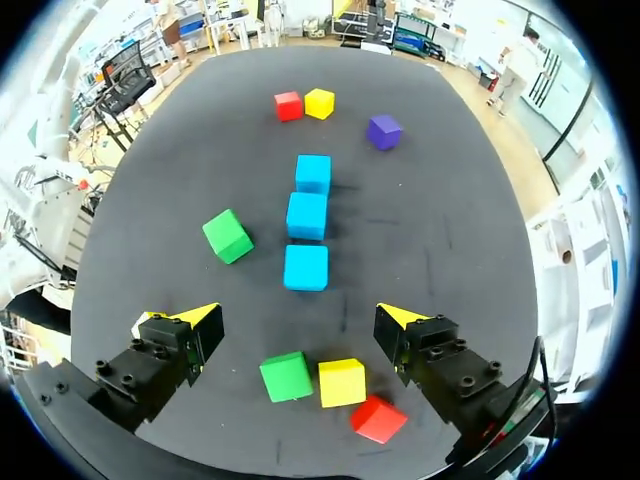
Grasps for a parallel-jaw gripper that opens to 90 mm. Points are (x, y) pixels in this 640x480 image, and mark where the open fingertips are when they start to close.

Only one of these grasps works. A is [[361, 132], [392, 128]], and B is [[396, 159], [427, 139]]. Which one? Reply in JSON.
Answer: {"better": "A", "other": "misses"}

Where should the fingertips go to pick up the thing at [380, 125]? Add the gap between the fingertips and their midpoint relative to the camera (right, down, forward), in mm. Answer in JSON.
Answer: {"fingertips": [[364, 147], [409, 139]], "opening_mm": 72, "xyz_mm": [100, -110, 227]}

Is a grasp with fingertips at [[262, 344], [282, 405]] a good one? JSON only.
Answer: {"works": true}

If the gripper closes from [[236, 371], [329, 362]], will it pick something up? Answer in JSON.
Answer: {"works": false, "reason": "blocked"}

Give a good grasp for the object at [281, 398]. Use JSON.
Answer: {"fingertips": [[284, 408], [294, 332]]}

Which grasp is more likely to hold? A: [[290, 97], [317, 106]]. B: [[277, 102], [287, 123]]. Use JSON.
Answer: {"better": "B", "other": "slips"}

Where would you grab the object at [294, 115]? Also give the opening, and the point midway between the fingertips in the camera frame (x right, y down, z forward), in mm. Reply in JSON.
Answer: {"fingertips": [[272, 107], [299, 118]], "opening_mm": 50, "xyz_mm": [-29, -165, 254]}

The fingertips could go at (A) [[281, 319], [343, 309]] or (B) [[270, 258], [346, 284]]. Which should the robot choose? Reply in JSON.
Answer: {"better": "B", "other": "misses"}

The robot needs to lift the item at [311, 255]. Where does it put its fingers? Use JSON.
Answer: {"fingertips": [[275, 271], [339, 272]]}

